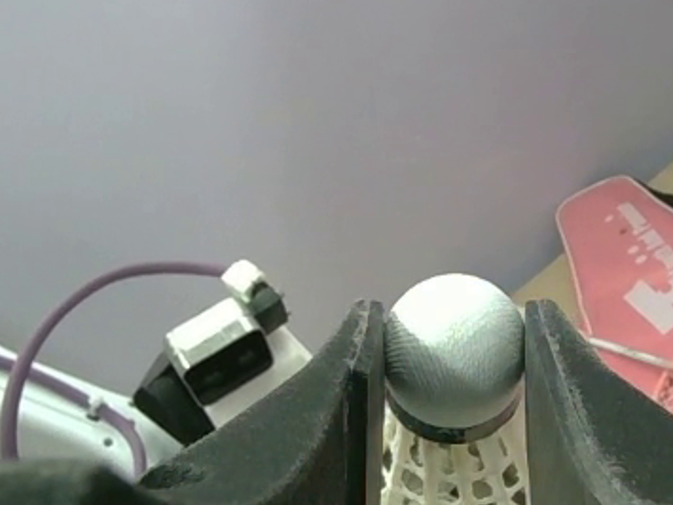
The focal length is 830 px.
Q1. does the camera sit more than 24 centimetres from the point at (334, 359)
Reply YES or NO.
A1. NO

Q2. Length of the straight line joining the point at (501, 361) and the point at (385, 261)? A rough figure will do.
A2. 77 centimetres

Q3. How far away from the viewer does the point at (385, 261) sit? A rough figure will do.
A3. 90 centimetres

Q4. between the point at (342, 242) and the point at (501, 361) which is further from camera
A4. the point at (342, 242)

